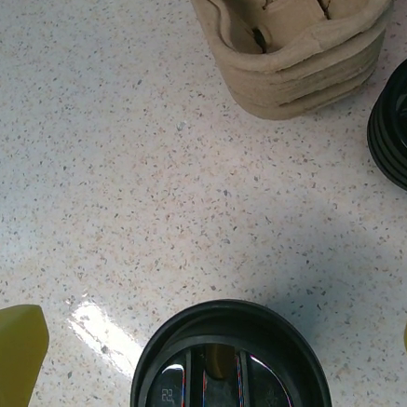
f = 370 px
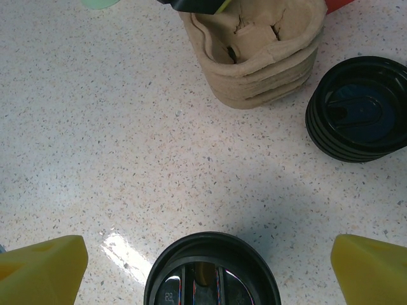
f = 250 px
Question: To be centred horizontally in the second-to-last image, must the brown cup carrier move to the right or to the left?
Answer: left

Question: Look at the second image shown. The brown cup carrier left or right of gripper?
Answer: right

